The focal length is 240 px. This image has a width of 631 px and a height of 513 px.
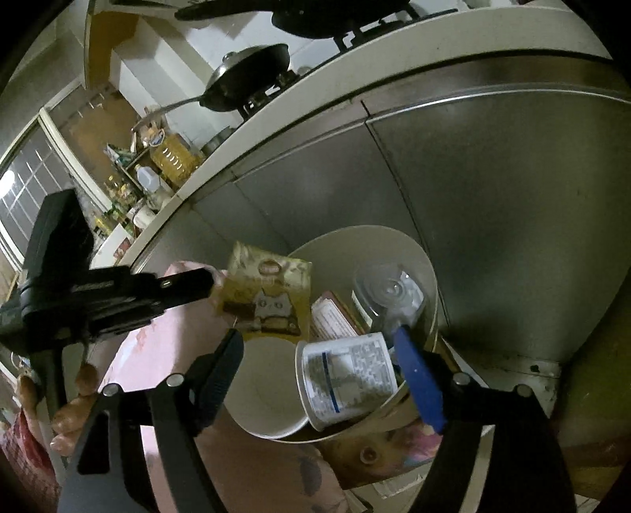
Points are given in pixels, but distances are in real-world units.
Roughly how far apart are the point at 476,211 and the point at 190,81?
1267mm

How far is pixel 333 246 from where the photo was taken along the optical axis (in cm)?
24.8

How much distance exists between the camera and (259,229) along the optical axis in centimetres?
64.1

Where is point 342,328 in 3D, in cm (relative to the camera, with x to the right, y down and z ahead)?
(1.9, 4.6, 18.7)

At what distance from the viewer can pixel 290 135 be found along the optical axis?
1.060ft

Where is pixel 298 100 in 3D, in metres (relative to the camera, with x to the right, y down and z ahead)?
(-0.024, -0.212, 0.250)

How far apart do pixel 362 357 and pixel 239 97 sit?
2.198ft

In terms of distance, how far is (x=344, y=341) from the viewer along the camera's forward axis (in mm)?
146

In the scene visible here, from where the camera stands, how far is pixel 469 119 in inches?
6.76

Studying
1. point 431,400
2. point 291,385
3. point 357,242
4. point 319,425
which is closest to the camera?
point 431,400

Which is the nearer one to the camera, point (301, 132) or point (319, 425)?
point (319, 425)

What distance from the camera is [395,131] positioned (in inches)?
9.25

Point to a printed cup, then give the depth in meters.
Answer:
(347, 379), 0.129 meters

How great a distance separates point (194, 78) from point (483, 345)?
4.951 feet

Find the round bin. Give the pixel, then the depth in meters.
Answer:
(428, 276), 0.157 meters

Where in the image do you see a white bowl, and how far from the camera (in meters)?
[264,391], 0.154 meters

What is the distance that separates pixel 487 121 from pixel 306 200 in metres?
0.329

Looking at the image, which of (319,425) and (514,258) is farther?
(514,258)

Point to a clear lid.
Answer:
(389, 294)

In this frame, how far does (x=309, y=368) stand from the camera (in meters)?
0.136

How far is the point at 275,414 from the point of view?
143 millimetres
